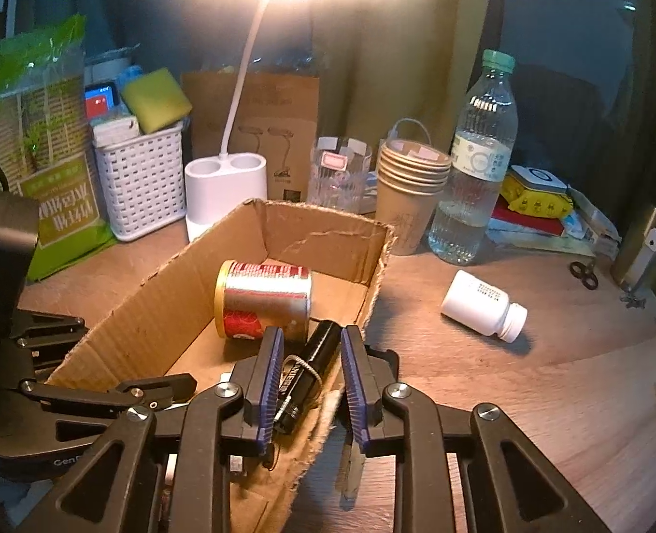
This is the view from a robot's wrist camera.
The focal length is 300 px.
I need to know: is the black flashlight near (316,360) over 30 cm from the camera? No.
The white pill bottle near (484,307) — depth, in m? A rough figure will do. About 0.22 m.
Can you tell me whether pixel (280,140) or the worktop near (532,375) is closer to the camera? The worktop near (532,375).
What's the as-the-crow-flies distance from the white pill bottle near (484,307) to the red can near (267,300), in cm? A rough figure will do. About 17 cm.
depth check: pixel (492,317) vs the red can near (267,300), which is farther Pixel (492,317).
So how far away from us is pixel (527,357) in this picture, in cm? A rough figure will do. About 22 cm.
